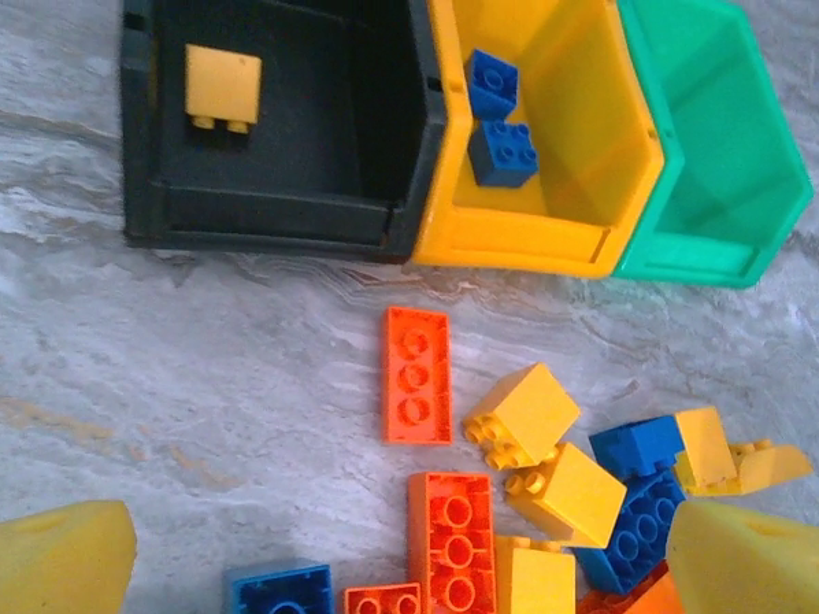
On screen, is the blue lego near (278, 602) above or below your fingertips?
Below
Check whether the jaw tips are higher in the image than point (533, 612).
Yes
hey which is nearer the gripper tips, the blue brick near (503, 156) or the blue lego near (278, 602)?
The blue lego
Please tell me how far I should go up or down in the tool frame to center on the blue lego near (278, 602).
Down: 8.5 cm
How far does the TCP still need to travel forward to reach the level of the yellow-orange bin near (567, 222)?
Roughly 20.1 cm
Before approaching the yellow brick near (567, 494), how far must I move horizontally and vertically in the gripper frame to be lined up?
Right: 7.6 cm; down: 9.8 cm
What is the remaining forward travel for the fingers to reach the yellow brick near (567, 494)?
Roughly 11.7 cm
